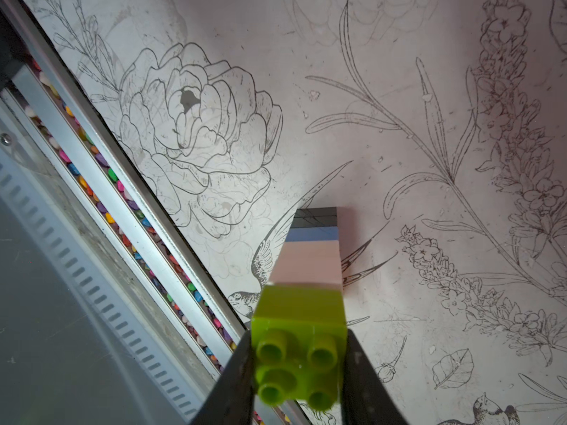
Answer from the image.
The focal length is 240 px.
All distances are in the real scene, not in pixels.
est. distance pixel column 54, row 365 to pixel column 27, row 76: 29 cm
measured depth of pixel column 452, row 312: 19 cm
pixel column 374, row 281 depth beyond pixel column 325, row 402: 12 cm
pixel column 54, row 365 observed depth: 30 cm
